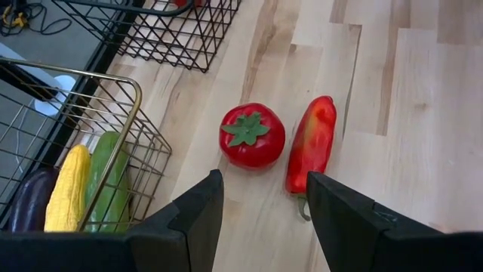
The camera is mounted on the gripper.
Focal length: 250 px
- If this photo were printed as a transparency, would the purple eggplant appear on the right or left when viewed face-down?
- right
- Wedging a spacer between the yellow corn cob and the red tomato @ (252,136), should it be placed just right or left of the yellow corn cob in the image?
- right
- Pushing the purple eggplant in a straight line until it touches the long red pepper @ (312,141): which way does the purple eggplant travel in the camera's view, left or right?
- right
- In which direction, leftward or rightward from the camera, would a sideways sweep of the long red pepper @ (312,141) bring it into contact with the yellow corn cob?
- leftward
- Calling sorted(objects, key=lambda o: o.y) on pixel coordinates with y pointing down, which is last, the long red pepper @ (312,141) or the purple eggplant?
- the purple eggplant
